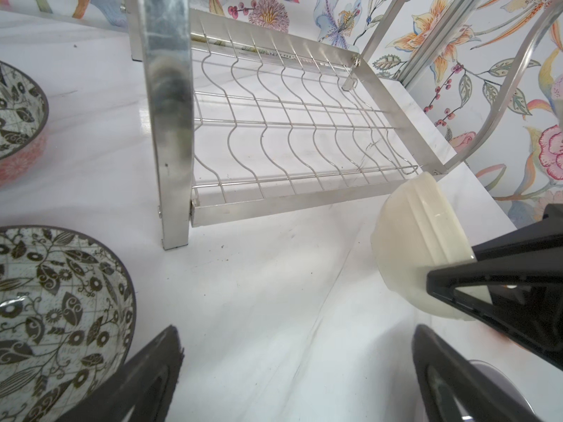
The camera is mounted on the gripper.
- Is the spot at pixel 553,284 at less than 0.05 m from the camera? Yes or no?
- No.
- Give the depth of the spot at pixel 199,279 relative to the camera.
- About 0.222 m.
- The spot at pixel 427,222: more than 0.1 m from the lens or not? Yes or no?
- Yes.
